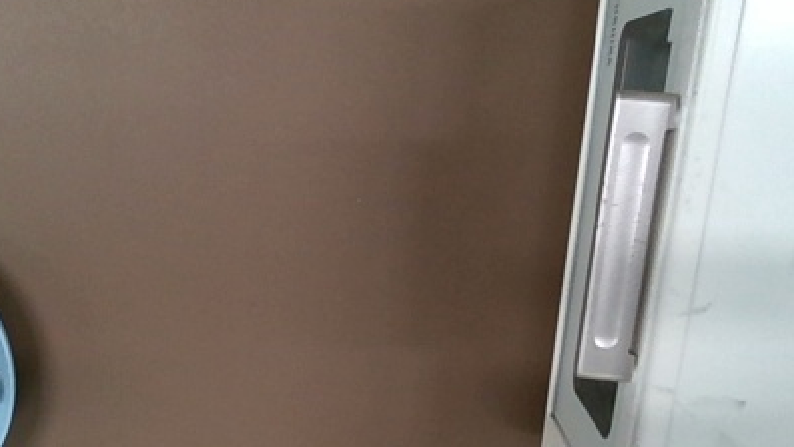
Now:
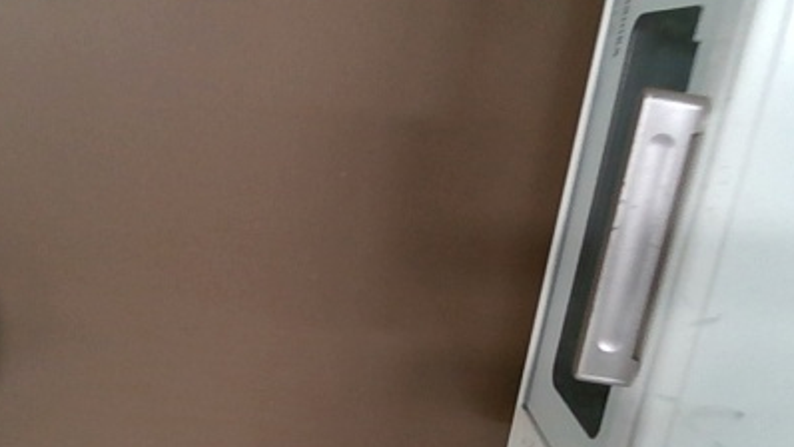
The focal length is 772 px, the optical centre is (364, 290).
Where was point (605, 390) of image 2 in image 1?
[613, 389]
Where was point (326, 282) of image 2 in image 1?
[351, 304]
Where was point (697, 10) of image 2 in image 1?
[669, 13]
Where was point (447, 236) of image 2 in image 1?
[465, 252]
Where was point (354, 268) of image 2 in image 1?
[376, 289]
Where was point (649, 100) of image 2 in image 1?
[620, 101]
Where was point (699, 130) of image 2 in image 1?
[672, 126]
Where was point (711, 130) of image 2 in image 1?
[682, 125]
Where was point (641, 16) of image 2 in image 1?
[627, 25]
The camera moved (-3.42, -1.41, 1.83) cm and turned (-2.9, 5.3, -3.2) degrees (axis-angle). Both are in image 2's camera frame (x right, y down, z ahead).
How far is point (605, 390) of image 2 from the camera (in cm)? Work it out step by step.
Same point in image 1: (613, 389)
Lens distortion: small
With the camera's turn undone = (613, 389) rotated by (2.9, -5.3, 3.2) degrees = (531, 359)
Disparity in x = 531 - 605 = -74 px
Pixels from centre = 531 - 364 = 167 px
Depth = (focal length × move right - pixels from centre × move ahead) / disparity = (772 × (-3.42) - 167 × 1.83) / (-74) = (-2640.24 - 305.61) / (-74) = -2945.85 / (-74) = 39.8 cm
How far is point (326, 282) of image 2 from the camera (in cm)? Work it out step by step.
Same point in image 1: (351, 304)
Lens distortion: small
With the camera's turn undone = (351, 304) rotated by (2.9, -5.3, 3.2) degrees = (280, 262)
Disparity in x = 280 - 326 = -46 px
Pixels from centre = 280 - 364 = -84 px
Depth = (focal length × move right - pixels from centre × move ahead) / disparity = (772 × (-3.42) - (-84) × 1.83) / (-46) = (-2640.24 - (-153.72)) / (-46) = -2486.52 / (-46) = 54.1 cm
